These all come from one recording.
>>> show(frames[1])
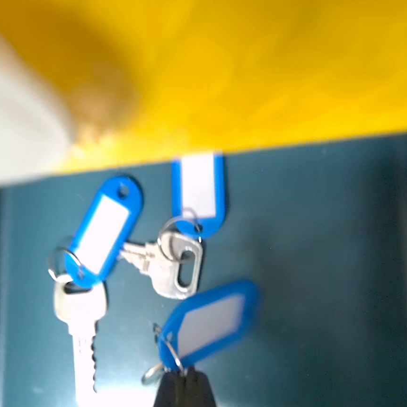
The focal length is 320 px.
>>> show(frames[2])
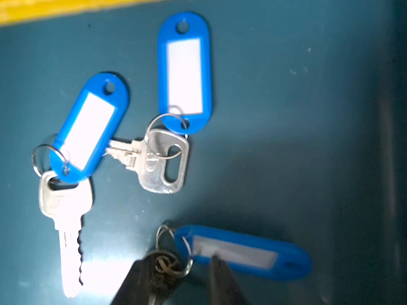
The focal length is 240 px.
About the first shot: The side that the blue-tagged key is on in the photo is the left.
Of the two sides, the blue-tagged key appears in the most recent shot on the left.
